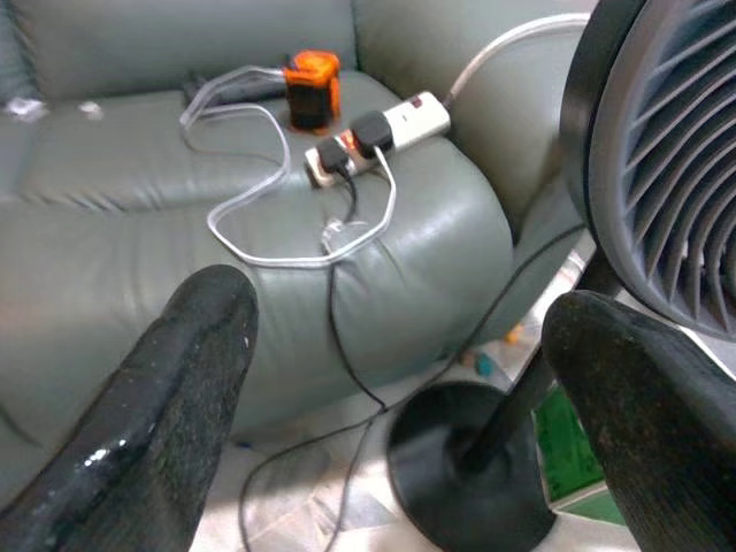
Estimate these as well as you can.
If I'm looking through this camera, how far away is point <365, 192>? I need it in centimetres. 56.1 centimetres
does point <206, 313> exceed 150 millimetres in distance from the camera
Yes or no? No
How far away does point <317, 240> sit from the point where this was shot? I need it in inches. 19.9 inches
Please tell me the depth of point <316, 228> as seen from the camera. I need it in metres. 0.517 metres
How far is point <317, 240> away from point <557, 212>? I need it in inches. 11.6 inches
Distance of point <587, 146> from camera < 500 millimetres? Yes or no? Yes
